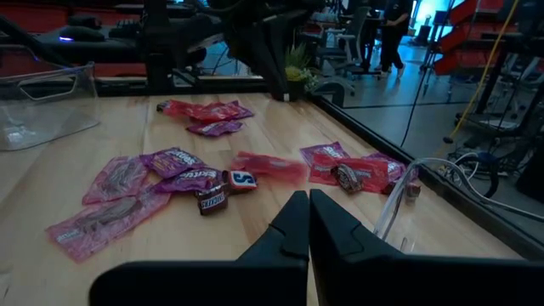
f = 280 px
**Question:** If a plan requires the translucent red packet located at (120, 178) to be left of the gripper in the camera view, is that requirement met?
**Answer:** Yes.

**Question:** If you swept your eyes down from the top edge of the picture, which of the purple packet located at (216, 128) or the translucent red packet located at (120, 178) would you come to first?
**Answer:** The purple packet.

**Question:** With the camera held level facing south, which way from centre lies the translucent red packet located at (120, 178), west or east?
**Answer:** East.

